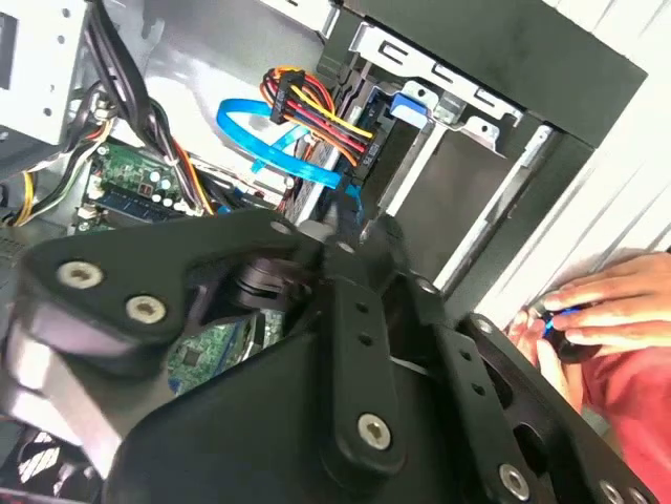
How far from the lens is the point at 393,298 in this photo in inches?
4.84

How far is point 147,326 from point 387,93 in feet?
0.52

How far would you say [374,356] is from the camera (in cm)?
7.8

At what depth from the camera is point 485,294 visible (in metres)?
0.22

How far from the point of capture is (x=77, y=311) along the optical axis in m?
0.06

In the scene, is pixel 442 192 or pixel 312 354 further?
pixel 442 192

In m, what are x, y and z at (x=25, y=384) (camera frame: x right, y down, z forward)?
(-0.053, 0.023, 0.071)

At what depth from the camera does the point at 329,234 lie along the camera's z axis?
0.12m

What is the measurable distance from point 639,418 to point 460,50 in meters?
0.66

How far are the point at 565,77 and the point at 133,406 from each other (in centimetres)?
19.4

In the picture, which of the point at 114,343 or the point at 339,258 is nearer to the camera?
the point at 114,343

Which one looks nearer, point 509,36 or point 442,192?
point 509,36

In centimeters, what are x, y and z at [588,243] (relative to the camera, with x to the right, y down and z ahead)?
(26.1, -0.7, 42.2)

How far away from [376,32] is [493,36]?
4.6 centimetres

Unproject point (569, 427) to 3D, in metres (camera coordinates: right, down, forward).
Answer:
(0.051, 0.038, 0.089)

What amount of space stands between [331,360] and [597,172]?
0.41 metres

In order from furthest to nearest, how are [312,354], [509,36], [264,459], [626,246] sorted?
[626,246], [509,36], [312,354], [264,459]

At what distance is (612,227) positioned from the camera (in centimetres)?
41.5

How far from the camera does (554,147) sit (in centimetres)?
18.9

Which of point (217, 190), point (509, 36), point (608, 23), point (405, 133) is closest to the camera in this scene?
point (509, 36)

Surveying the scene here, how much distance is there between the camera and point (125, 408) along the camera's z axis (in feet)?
0.21

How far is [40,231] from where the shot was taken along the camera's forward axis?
1.132ft

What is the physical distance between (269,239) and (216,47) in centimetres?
26.7
